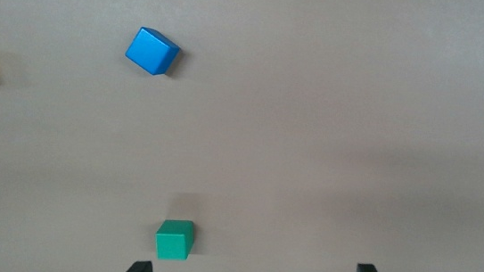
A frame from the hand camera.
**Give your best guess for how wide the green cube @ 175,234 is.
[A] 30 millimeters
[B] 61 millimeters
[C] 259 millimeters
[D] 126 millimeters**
B

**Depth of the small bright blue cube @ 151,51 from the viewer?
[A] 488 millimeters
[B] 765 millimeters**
A

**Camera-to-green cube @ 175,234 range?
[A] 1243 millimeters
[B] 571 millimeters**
B

